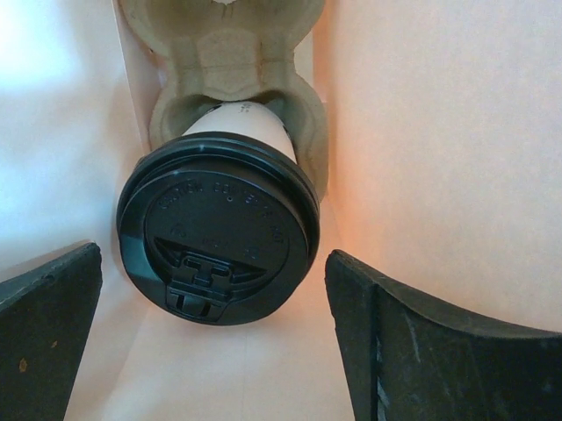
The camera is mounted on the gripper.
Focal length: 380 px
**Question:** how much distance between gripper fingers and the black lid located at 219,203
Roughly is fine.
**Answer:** Around 2 centimetres

